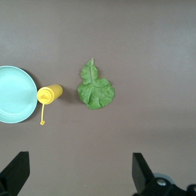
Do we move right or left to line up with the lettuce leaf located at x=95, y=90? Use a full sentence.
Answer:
To grasp the lettuce leaf located at x=95, y=90, the jaws have to slide right.
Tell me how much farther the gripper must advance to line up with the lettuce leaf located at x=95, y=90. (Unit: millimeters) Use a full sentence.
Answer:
For the fingertips to be even with the lettuce leaf located at x=95, y=90, the arm must advance 440 mm.
